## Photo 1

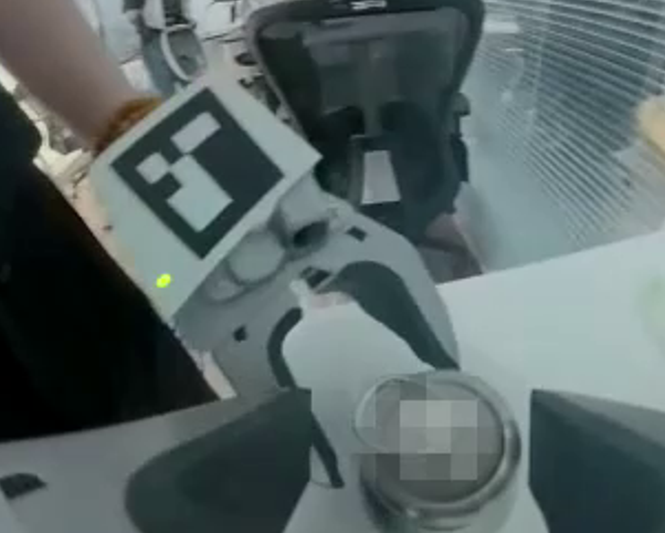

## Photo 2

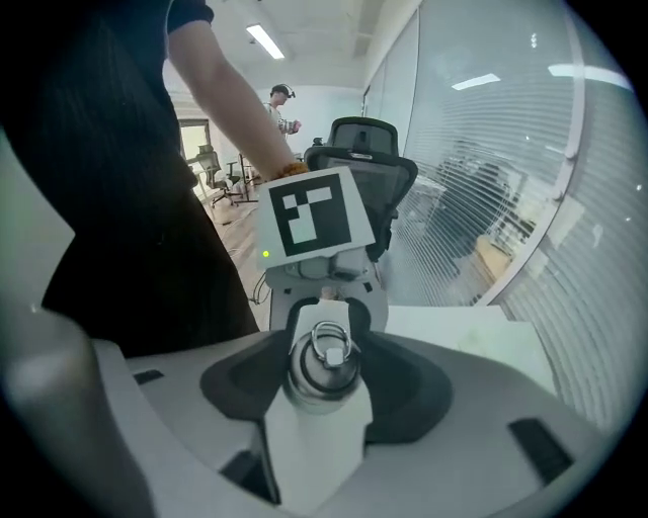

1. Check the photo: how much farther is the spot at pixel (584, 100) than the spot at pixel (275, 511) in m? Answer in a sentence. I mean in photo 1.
From the viewpoint, the spot at pixel (584, 100) is farther than the spot at pixel (275, 511) by approximately 0.418 meters.
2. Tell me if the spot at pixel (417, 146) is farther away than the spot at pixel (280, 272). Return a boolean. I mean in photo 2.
True
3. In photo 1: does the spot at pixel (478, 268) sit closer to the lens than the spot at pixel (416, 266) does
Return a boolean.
False
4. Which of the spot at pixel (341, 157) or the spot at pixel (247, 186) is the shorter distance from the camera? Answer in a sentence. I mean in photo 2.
The nearer to the camera, of the spot at pixel (341, 157) and the spot at pixel (247, 186), is the spot at pixel (341, 157).
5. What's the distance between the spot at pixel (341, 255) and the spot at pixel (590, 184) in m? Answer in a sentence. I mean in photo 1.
Measured in 3D, the distance from the spot at pixel (341, 255) to the spot at pixel (590, 184) is 0.665 meters.
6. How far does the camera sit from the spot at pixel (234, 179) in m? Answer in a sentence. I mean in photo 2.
Along the camera's viewing axis, the spot at pixel (234, 179) is 2.630 meters out.
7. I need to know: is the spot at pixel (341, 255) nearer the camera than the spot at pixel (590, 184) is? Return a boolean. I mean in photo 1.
True
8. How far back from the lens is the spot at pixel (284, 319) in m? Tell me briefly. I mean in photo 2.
The depth of the spot at pixel (284, 319) is 0.135 meters.
